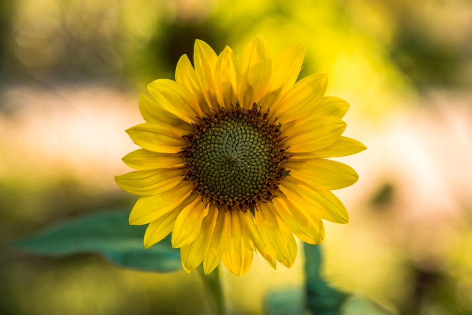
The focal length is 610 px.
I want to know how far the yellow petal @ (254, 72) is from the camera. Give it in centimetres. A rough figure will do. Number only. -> 31
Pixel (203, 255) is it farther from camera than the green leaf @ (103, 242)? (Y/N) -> N
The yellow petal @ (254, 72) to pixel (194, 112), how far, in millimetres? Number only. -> 40
